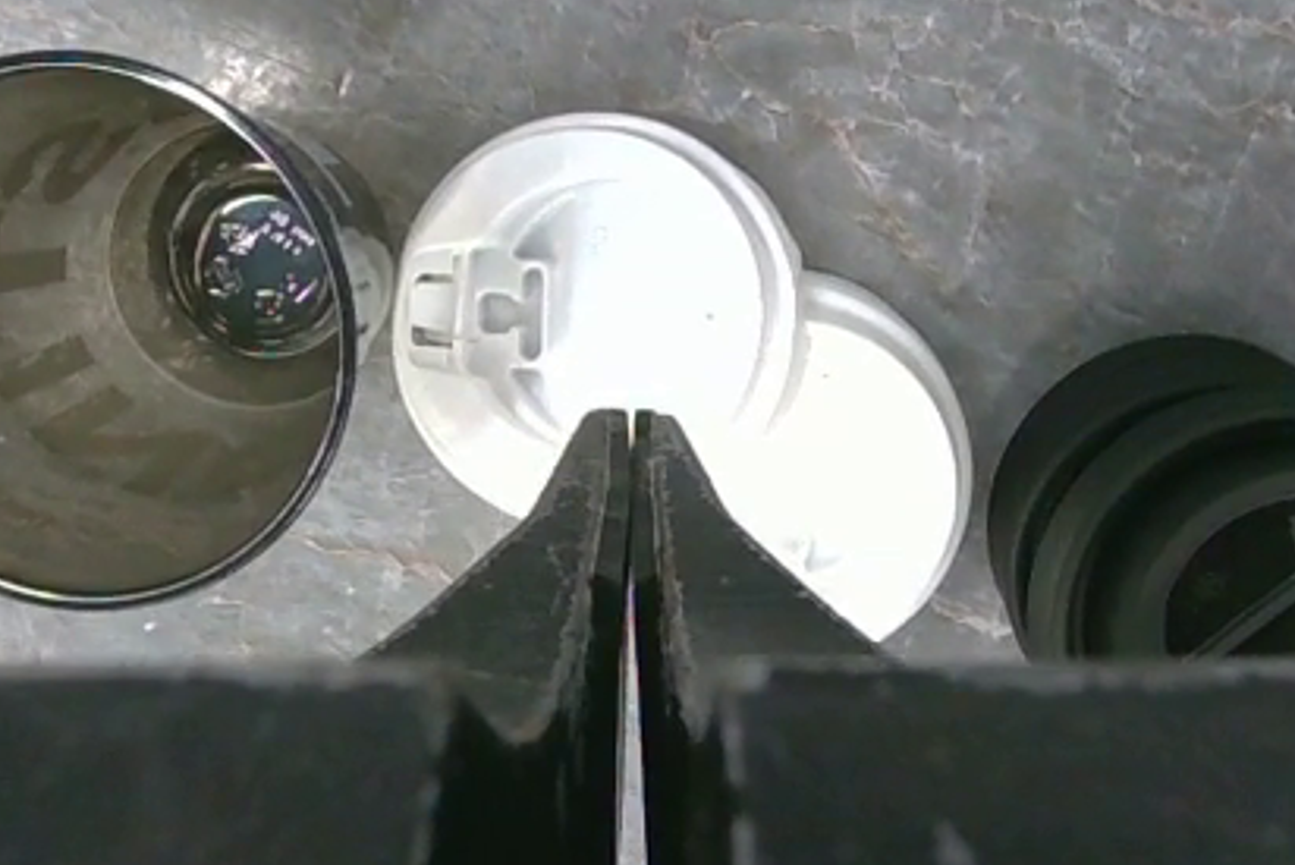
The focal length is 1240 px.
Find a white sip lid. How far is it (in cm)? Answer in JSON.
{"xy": [595, 265], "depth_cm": 26.0}
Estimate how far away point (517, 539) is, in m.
0.103
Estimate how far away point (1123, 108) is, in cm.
27.7
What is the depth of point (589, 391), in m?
0.259
